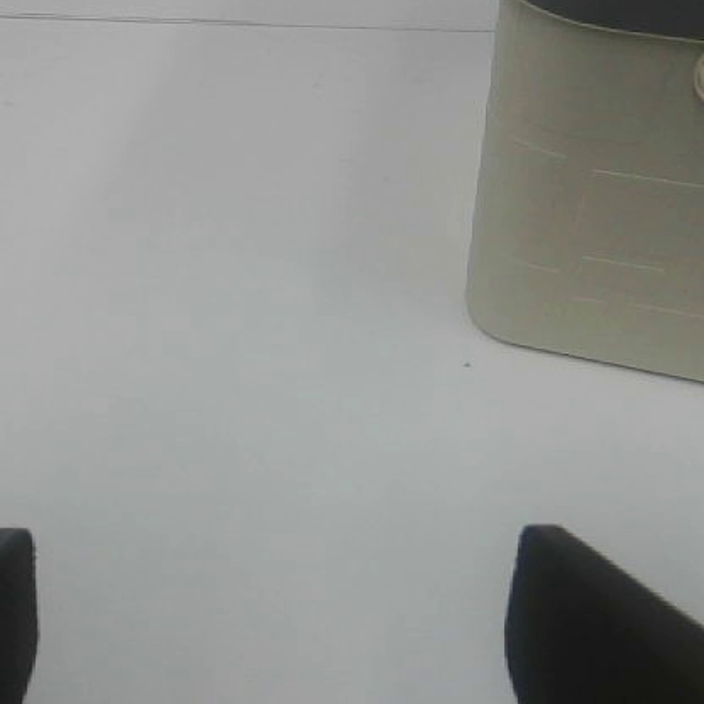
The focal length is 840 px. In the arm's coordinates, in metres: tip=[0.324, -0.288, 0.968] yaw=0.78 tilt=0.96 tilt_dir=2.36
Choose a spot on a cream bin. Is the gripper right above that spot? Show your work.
Cream bin: pixel (652, 193)
Going straight down, the gripper lands: below the picture
Gap right in the picture ~ 0.164 m
Gap up in the picture ~ 0.219 m
Picture right, in the arm's axes = (cos(yaw), sin(yaw)) = (cos(0.78), sin(0.78)) = (0.711, 0.703)
Picture up, in the arm's axes = (-sin(yaw), cos(yaw)) = (-0.703, 0.711)
Move = gap right * picture right + gap up * picture up = 0.164 * (0.711, 0.703) + 0.219 * (-0.703, 0.711) = (-0.037, 0.271) m
New position = tip + move = (0.324, -0.288) + (-0.037, 0.271) = (0.287, -0.017) m
Length of the move = sqrt((-0.037)**2 + 0.271**2) = 0.274 m
Lined up (within 0.02 m)? 0.274 >= 0.02, so no
